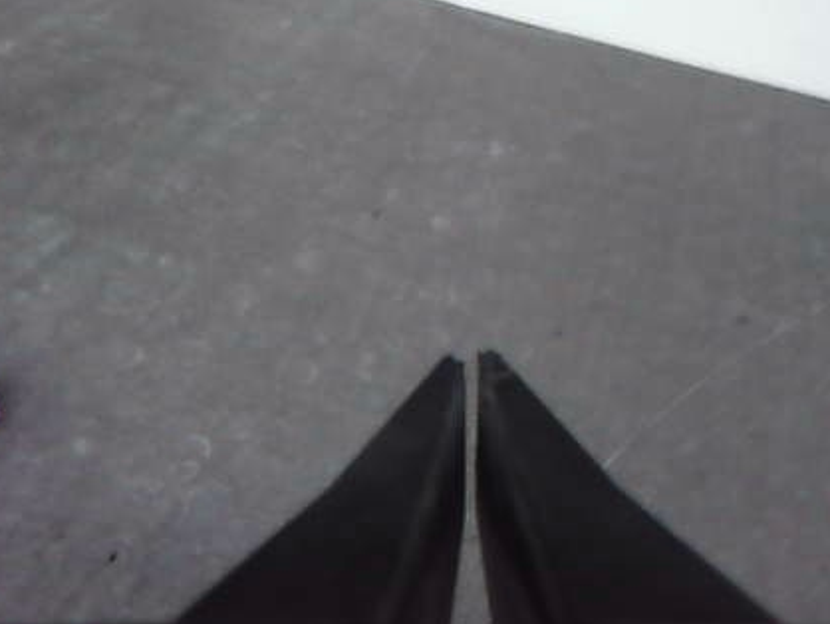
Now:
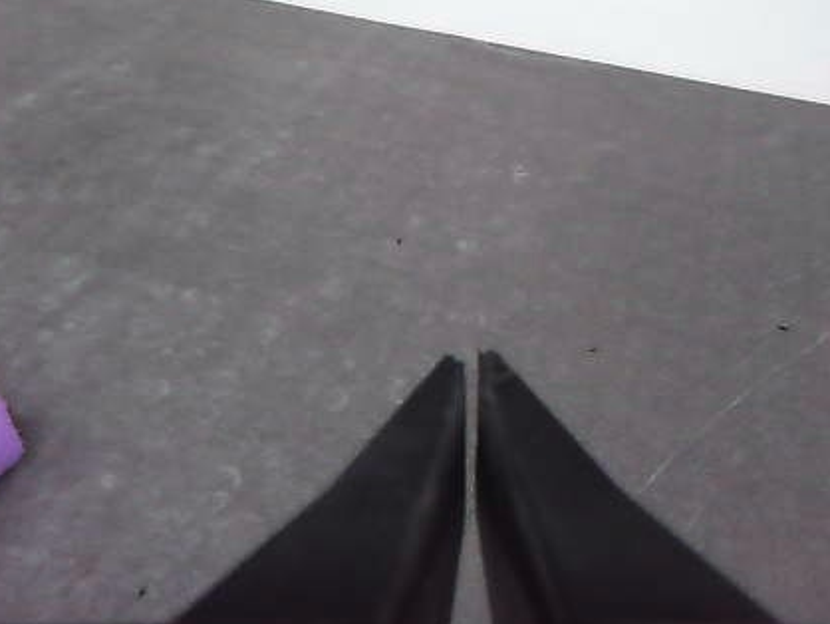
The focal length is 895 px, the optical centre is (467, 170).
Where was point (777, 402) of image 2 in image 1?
[731, 393]
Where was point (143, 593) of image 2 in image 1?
[114, 558]
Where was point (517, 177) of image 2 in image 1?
[493, 154]
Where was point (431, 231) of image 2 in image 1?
[407, 206]
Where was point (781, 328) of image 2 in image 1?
[740, 319]
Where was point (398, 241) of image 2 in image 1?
[374, 214]
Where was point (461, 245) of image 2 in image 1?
[436, 222]
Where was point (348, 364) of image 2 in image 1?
[320, 338]
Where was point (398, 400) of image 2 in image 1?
[367, 376]
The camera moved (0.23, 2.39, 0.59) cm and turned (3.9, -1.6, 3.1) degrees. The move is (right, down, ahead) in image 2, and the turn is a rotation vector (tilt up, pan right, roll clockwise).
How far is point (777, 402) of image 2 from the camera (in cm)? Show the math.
Same point in image 1: (731, 393)
Lens distortion: small
Corrected for the turn = (731, 393) rotated by (-3.9, 1.6, -3.1) degrees = (777, 445)
Disparity in y = 445 - 402 = 43 px
Pixels from centre = 445 - 170 = 275 px
Depth = (focal length × move down - pixels from centre × move ahead) / disparity = (895 × 2.39 - 275 × 0.59) / 43 = (2139.05 - 162.25) / 43 = 1976.8 / 43 = 46.0 cm
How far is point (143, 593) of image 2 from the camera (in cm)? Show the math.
Same point in image 1: (114, 558)
Lens distortion: small
Corrected for the turn = (114, 558) rotated by (-3.9, 1.6, -3.1) degrees = (155, 647)
Disparity in y = 647 - 593 = 54 px
Pixels from centre = 647 - 170 = 477 px
Depth = (focal length × move down - pixels from centre × move ahead) / disparity = (895 × 2.39 - 477 × 0.59) / 54 = (2139.05 - 281.43) / 54 = 1857.62 / 54 = 34.4 cm
